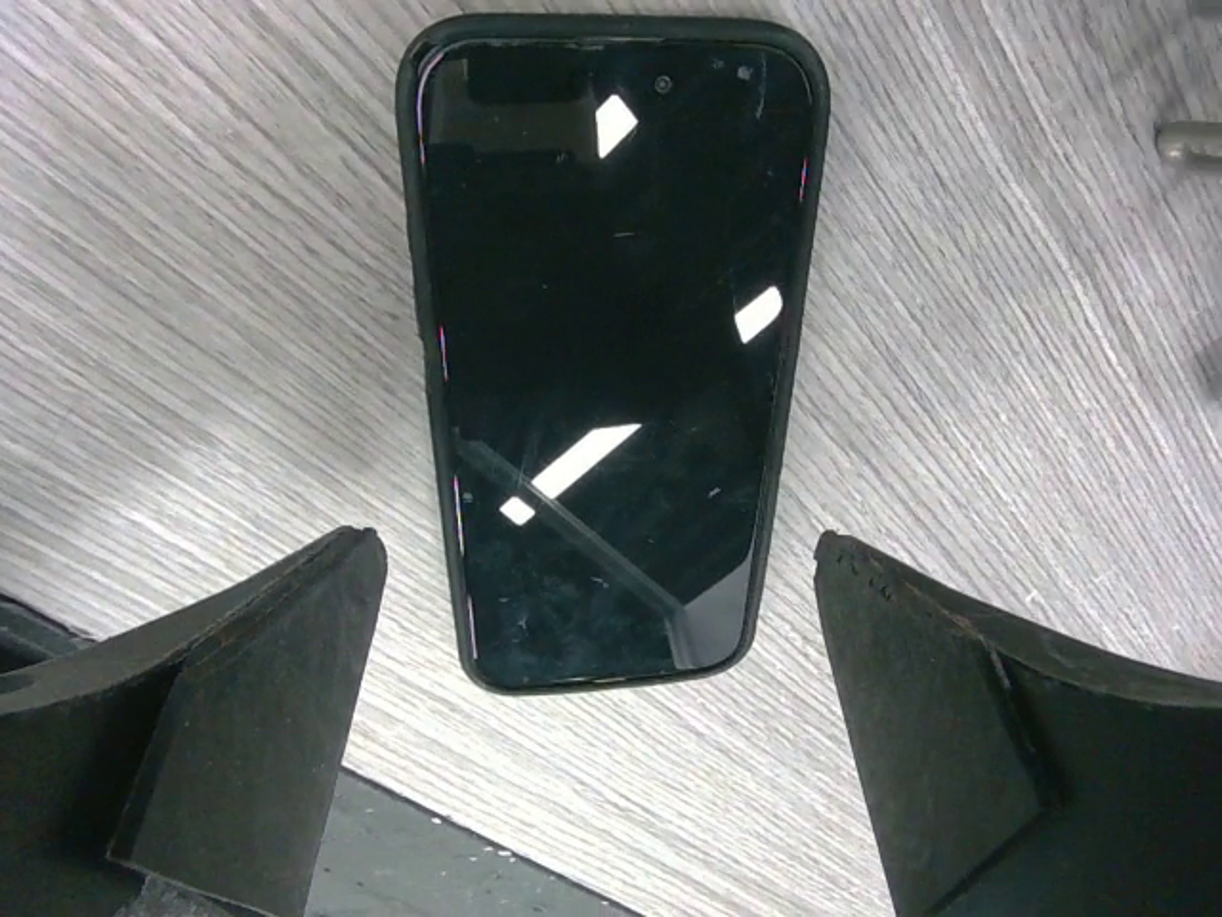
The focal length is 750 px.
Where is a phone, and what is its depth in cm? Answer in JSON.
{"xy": [611, 342], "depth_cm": 14.9}
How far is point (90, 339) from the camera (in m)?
0.144
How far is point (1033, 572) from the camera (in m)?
0.213
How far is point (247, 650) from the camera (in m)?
0.094
